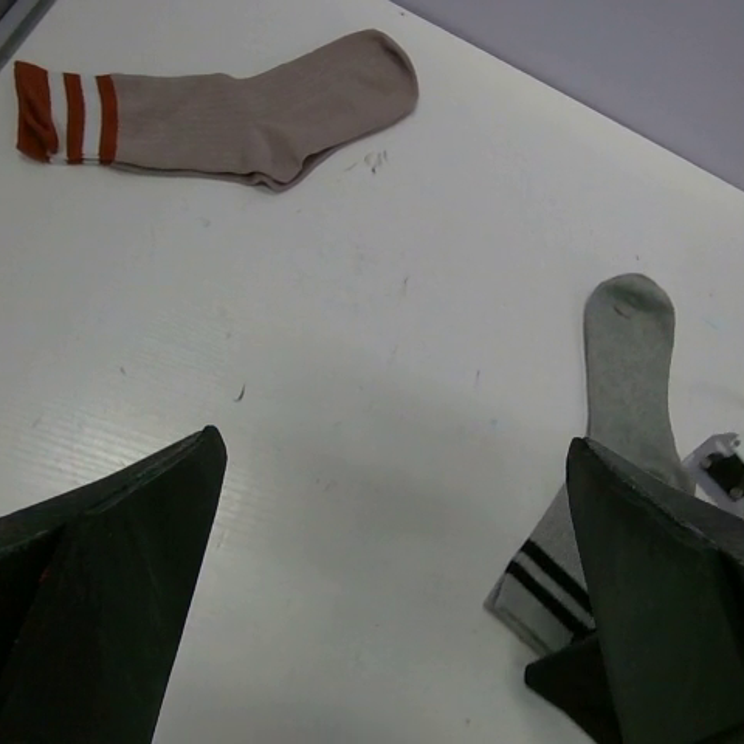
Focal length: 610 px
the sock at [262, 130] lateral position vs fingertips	left by 11 centimetres
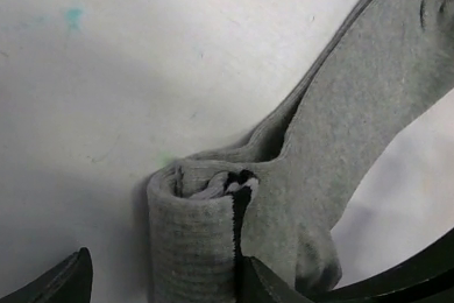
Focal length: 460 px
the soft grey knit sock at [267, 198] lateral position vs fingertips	right by 4 centimetres
